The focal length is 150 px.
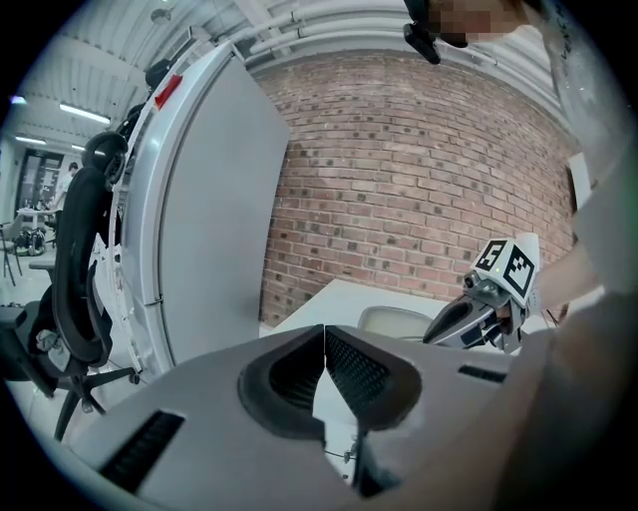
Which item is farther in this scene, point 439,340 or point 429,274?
point 429,274

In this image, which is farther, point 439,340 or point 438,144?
point 438,144

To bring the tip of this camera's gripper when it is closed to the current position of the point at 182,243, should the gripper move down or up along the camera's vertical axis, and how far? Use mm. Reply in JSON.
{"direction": "up", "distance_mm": 82}

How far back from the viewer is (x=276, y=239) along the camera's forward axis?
78.5cm

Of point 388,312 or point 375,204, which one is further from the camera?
point 375,204

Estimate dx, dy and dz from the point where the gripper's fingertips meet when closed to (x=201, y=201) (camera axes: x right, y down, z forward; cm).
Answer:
(-35.5, -20.7, 25.4)

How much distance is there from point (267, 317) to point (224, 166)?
30.86 inches

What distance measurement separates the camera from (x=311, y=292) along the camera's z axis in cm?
74.0

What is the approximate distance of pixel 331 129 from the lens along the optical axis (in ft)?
2.248

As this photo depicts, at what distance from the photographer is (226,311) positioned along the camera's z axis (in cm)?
53.0

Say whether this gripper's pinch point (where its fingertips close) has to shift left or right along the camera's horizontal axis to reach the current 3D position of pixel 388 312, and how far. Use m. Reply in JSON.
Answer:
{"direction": "right", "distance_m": 0.124}

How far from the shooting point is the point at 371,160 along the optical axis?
2.097ft

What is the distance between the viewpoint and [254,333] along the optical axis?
737 millimetres

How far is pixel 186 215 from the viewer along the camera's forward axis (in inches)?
13.01

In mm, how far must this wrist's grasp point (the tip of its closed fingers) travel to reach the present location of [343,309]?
293

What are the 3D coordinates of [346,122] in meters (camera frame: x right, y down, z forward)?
(0.146, -0.715, 0.661)

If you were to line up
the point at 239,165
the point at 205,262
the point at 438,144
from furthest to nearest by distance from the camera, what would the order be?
the point at 438,144 > the point at 239,165 > the point at 205,262

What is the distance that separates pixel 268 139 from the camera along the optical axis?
1.809ft

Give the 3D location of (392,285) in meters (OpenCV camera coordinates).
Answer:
(0.328, 0.148, 0.633)

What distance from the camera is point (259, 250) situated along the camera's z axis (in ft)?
2.229

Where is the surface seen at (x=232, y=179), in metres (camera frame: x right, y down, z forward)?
(-0.302, -0.258, 0.450)

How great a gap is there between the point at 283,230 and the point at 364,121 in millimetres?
738

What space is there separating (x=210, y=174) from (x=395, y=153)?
77.4 cm

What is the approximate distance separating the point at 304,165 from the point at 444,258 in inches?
32.53

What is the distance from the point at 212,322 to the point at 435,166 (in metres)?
1.169

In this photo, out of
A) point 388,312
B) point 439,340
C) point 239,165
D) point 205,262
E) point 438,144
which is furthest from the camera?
point 438,144

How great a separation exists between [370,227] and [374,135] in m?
0.487
